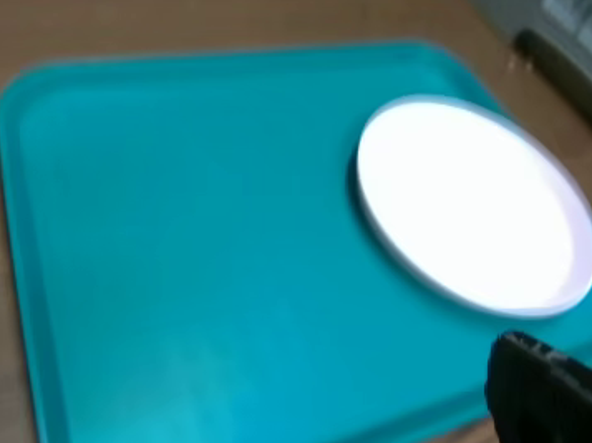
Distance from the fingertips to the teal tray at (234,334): 22.3 cm.
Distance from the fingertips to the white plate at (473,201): 36.6 cm.
